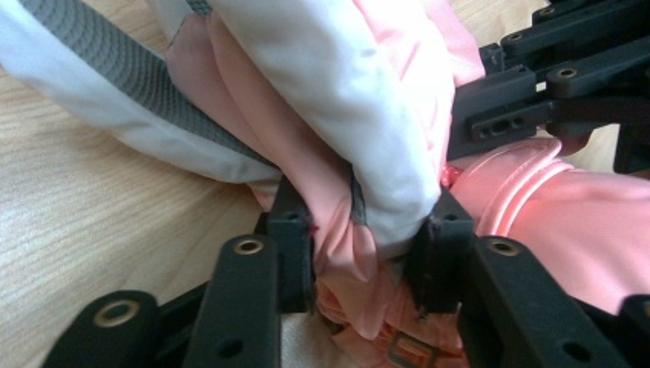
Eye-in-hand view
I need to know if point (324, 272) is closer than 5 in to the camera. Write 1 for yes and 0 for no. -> 1
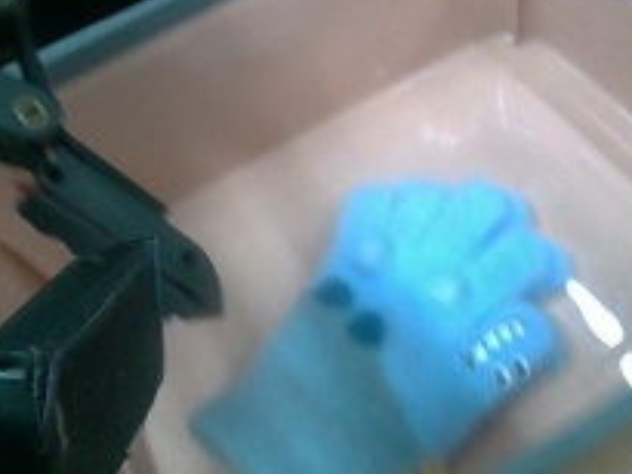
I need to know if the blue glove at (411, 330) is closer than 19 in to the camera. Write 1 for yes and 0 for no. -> 1
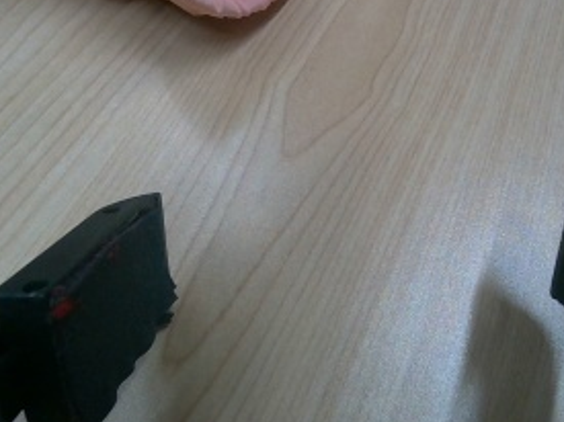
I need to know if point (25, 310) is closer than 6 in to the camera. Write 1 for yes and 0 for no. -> 1
